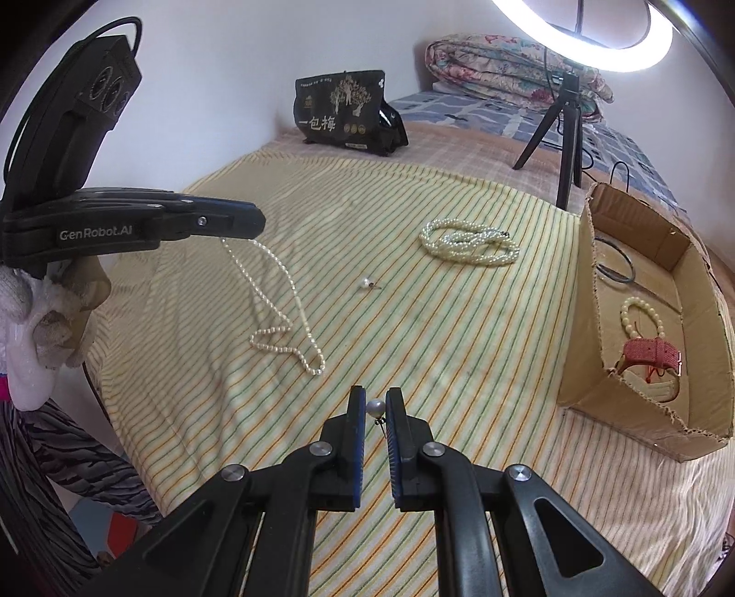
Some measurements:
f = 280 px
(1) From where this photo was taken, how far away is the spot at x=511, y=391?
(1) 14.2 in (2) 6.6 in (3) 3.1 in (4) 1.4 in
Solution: (2)
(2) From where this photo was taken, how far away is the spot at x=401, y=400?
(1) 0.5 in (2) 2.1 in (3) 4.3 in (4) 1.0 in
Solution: (3)
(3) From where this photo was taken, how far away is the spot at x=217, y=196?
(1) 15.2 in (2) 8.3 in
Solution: (1)
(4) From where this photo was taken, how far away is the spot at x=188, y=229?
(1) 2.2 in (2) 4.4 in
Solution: (2)
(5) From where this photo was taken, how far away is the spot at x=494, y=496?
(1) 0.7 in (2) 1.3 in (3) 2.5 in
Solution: (3)
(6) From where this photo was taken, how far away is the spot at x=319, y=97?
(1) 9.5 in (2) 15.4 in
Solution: (2)
